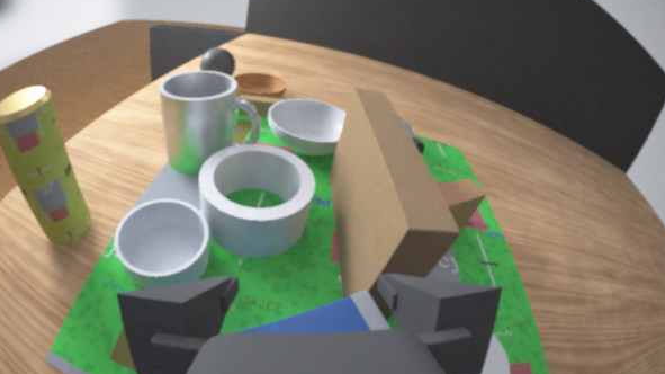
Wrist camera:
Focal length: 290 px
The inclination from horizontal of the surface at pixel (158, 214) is 86 degrees.
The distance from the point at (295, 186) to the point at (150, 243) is 143 millimetres.
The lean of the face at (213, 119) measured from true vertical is 1 degree.
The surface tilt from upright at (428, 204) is 90 degrees.
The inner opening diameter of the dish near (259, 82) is 90 millimetres.
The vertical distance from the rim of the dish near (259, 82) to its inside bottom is 24 millimetres.
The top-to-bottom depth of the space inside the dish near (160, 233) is 29 millimetres.
